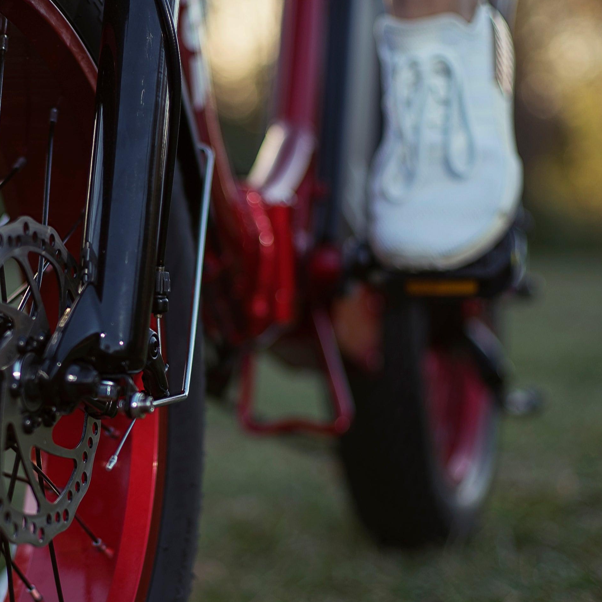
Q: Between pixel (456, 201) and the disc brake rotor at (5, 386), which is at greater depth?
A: Pixel (456, 201).
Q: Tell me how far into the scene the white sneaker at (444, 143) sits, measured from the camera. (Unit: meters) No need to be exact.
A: 0.98 meters.
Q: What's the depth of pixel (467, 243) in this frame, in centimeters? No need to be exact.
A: 98 centimeters.
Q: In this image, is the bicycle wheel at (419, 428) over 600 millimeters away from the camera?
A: Yes.
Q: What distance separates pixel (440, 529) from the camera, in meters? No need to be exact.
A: 1.26 meters.
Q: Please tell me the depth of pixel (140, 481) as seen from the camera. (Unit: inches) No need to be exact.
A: 30 inches.
